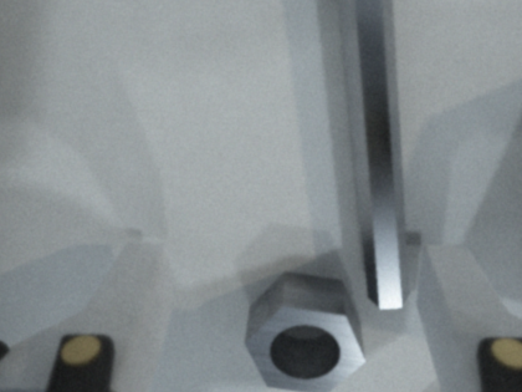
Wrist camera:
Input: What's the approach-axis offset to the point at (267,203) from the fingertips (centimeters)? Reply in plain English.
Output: Moving straight along its axis, the tool tip reaches the level of the point at (267,203) after 0.8 cm.
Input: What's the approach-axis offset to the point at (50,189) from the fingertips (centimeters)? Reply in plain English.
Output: Moving straight along its axis, the tool tip reaches the level of the point at (50,189) after 0.9 cm.
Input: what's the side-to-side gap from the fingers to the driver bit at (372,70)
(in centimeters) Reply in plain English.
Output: The left/right displacement of the driver bit at (372,70) relative to the tool tip is 1.1 cm right.
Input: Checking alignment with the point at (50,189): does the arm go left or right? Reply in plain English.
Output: To grasp the point at (50,189), the jaws have to slide left.
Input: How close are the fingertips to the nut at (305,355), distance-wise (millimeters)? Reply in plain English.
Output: The distance separating the nut at (305,355) from the fingertips is 22 mm.
